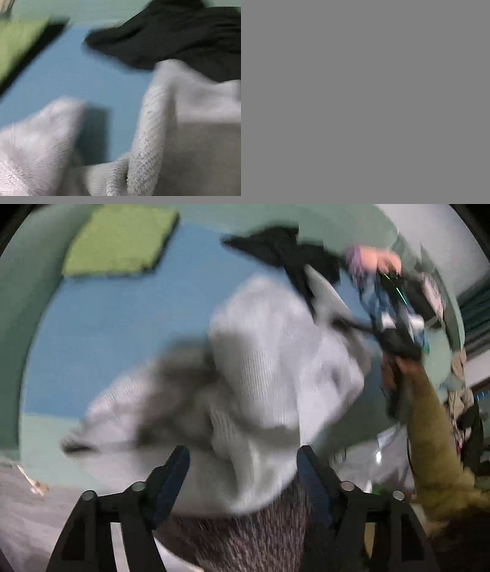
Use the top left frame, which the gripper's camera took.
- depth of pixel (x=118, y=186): 80 mm.
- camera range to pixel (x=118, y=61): 281 mm.
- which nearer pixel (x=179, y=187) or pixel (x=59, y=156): Pixel (x=179, y=187).
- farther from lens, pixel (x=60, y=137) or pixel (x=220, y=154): Pixel (x=60, y=137).
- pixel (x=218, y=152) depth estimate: 141 mm.
